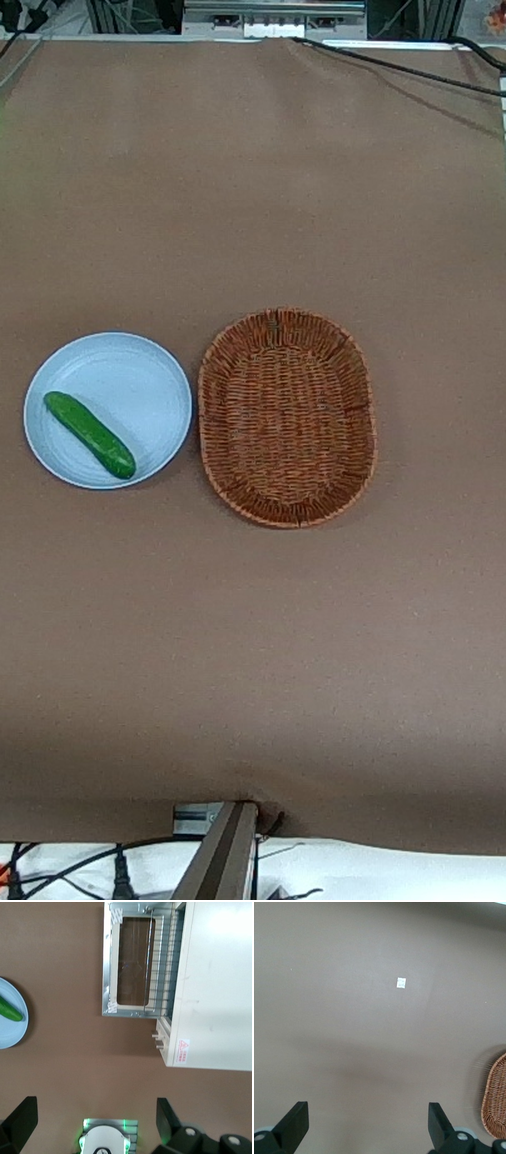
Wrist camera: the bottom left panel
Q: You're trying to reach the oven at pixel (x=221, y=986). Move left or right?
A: From what I can see, right.
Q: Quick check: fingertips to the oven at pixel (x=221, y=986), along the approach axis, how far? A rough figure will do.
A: 0.23m.
